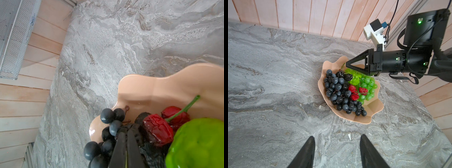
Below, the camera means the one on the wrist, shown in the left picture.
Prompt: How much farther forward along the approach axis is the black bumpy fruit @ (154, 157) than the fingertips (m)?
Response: 0.008m

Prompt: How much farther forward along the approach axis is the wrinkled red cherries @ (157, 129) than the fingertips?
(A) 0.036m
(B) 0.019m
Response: (B)

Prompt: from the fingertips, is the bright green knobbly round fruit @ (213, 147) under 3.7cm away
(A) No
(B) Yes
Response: (A)

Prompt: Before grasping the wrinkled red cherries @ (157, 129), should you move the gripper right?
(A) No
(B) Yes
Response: (B)

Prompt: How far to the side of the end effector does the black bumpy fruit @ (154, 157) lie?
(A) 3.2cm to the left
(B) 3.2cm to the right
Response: (B)

